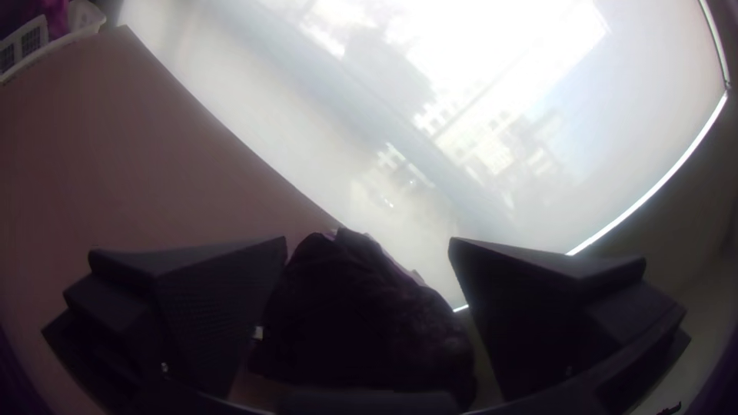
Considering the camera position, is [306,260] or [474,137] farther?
[474,137]

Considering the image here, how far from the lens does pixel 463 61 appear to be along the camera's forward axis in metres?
0.47

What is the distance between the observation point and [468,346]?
31.9cm

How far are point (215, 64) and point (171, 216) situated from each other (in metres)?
0.48

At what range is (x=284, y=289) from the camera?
0.29 metres

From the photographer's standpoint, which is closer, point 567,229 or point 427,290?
point 427,290

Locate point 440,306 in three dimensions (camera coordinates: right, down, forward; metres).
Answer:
(0.111, 0.206, 0.372)

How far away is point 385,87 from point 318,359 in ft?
1.69

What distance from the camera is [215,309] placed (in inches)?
2.19

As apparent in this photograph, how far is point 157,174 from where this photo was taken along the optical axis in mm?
362

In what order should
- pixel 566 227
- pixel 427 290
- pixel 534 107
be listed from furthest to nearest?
pixel 566 227 > pixel 534 107 > pixel 427 290

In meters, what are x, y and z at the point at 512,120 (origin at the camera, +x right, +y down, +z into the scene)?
(0.308, -0.121, 0.503)

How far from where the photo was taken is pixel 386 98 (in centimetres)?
55.9

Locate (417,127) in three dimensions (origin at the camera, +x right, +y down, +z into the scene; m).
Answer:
(0.105, -0.108, 0.578)

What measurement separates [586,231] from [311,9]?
0.93 m

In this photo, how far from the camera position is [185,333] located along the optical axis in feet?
0.14

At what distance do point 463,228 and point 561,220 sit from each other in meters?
0.29

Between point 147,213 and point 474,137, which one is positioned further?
point 474,137

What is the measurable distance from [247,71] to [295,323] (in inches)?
23.89

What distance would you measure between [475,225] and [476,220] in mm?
19

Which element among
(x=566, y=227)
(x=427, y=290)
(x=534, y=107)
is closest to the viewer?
(x=427, y=290)

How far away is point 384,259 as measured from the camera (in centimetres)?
37.4

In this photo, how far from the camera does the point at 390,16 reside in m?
0.46
